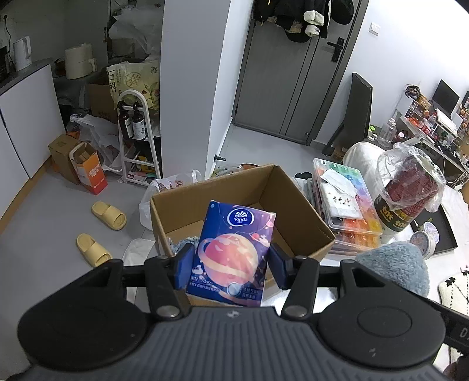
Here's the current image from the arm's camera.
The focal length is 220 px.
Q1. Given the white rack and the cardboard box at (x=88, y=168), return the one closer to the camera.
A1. the white rack

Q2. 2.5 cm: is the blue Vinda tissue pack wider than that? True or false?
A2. true

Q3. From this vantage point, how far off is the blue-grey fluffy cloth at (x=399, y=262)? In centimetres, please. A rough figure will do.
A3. approximately 13 cm

